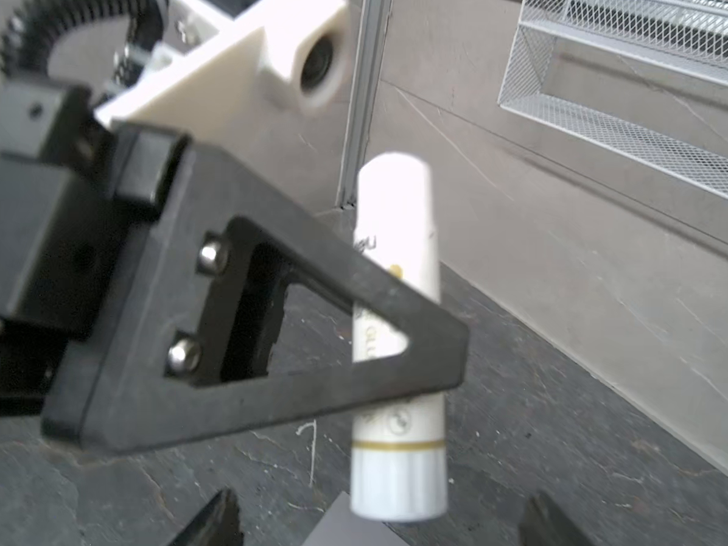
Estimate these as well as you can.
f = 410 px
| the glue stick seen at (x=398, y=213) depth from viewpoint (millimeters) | 115 |
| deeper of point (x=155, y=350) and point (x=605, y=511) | point (x=605, y=511) |
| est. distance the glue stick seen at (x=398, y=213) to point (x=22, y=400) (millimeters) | 93 |
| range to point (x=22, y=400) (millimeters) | 87 |
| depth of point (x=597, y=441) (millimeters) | 484 |
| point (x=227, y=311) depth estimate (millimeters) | 103 |
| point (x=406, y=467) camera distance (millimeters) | 98 |
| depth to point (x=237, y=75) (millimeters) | 129 |
